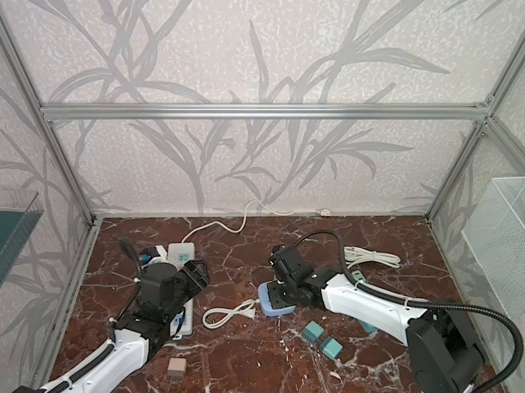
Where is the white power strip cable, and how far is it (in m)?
(324, 213), 1.259 m
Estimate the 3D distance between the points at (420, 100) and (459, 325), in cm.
71.2
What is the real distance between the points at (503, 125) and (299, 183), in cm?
57.1
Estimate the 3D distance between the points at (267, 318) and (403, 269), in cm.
45.9
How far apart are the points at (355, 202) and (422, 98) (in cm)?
39.0
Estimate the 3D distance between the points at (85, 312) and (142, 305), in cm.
43.7
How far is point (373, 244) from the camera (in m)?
1.181
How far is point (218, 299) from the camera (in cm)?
103.9
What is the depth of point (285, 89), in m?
0.951
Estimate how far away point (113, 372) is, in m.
0.533
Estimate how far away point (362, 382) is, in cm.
88.8
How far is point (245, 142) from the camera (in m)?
1.076
